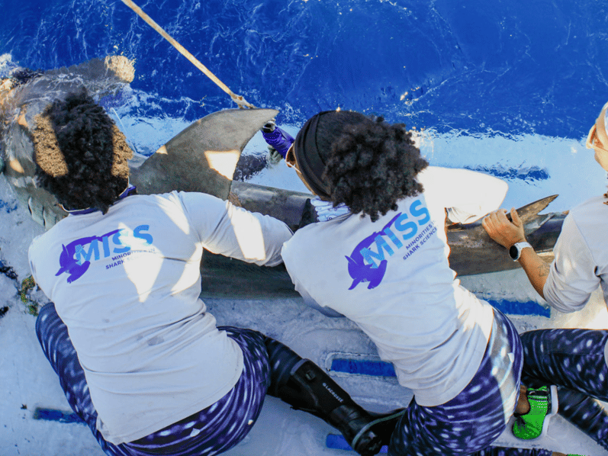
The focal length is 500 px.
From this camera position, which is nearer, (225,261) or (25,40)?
(225,261)

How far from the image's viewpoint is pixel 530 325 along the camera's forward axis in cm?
259

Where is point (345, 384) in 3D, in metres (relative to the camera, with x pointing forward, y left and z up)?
(2.56, -0.22, -0.81)

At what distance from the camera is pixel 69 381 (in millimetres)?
2167

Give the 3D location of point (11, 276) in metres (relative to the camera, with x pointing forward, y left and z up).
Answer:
(3.05, 1.72, -0.29)

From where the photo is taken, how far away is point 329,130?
1.58 meters

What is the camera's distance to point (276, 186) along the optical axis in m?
3.46

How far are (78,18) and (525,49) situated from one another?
13.0ft

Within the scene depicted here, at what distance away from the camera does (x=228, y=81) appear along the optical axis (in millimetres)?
4297

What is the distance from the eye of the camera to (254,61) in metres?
4.29

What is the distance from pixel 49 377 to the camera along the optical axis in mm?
2735

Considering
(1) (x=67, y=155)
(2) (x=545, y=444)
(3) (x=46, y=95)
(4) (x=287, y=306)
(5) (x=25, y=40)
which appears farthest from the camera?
(5) (x=25, y=40)

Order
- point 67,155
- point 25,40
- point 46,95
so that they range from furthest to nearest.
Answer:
1. point 25,40
2. point 46,95
3. point 67,155

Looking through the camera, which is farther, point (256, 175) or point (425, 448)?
point (256, 175)

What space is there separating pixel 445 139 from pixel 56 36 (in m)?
3.53

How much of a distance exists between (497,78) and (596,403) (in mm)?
2811

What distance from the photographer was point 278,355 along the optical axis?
7.75ft

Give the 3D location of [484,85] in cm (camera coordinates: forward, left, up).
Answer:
(408, -152, 120)

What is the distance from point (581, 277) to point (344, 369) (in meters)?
1.29

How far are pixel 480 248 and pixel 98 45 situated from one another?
380 centimetres

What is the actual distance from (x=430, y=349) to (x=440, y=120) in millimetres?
2645

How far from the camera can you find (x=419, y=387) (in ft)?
5.94

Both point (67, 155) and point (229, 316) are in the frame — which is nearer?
point (67, 155)
